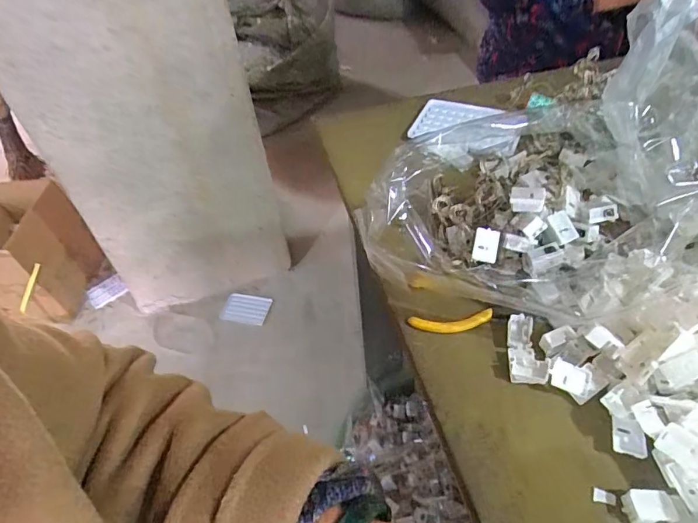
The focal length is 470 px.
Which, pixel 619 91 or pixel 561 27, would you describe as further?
pixel 561 27

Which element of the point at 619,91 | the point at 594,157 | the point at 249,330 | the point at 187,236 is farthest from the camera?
the point at 249,330

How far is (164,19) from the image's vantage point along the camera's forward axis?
73.3 centimetres

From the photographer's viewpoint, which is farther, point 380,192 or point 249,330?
point 249,330

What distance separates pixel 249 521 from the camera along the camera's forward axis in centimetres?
21.2

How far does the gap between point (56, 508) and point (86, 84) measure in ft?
2.76

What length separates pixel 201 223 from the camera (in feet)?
3.60

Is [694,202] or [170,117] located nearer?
[694,202]

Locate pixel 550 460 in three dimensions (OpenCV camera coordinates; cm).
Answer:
(13.5, 13.3, 31.4)

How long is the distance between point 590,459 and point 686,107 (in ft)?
1.01

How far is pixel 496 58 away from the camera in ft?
3.19

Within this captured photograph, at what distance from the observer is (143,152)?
92.3cm

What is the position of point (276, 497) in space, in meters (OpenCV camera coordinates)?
(-0.033, 0.109, 0.216)

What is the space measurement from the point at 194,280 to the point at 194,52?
652mm

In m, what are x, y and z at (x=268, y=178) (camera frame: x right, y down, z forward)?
(-0.192, -0.199, 1.115)

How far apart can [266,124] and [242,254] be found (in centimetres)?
76.6

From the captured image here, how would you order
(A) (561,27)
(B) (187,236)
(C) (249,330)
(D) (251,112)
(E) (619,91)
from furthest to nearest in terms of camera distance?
(C) (249,330) > (B) (187,236) > (D) (251,112) > (A) (561,27) > (E) (619,91)

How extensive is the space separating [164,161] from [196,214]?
0.495ft

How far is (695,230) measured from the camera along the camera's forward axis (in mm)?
300

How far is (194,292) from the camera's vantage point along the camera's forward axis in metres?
1.32

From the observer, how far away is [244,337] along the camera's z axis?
1.25 m

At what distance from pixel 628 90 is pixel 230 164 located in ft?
2.77

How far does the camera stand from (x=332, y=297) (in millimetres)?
1276
